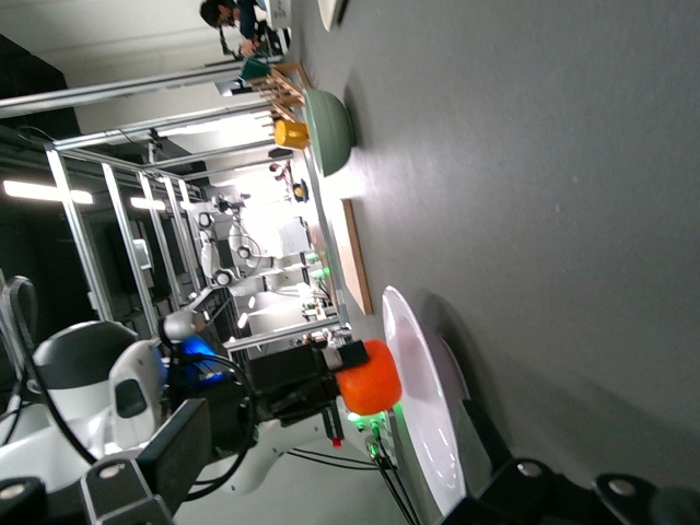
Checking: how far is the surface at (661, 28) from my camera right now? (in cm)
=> It's 11.5 cm away.
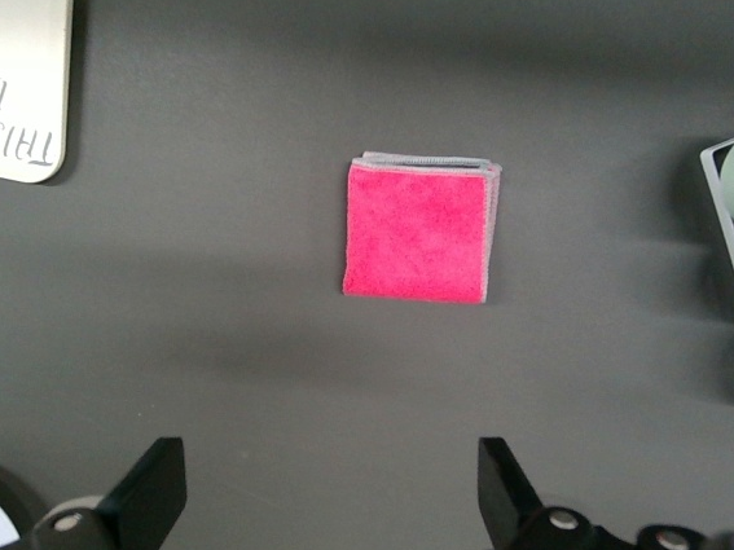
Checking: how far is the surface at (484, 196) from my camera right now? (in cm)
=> It's 41.0 cm away.
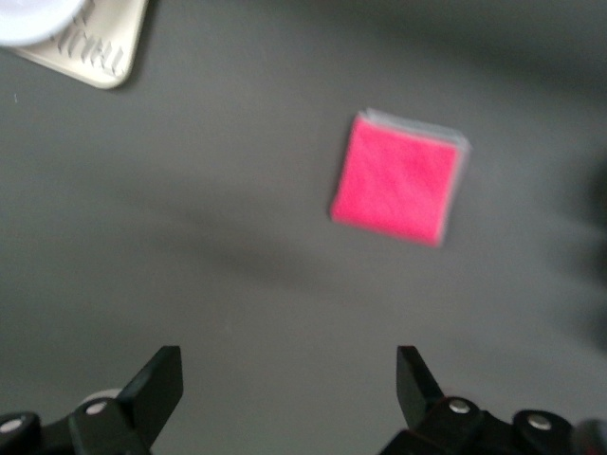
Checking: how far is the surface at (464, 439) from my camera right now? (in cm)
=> It's 9.1 cm away.
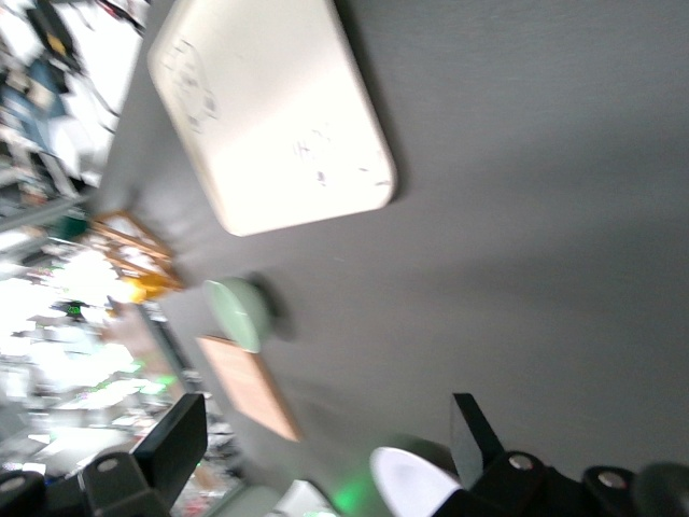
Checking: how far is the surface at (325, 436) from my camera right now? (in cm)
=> It's 78.0 cm away.
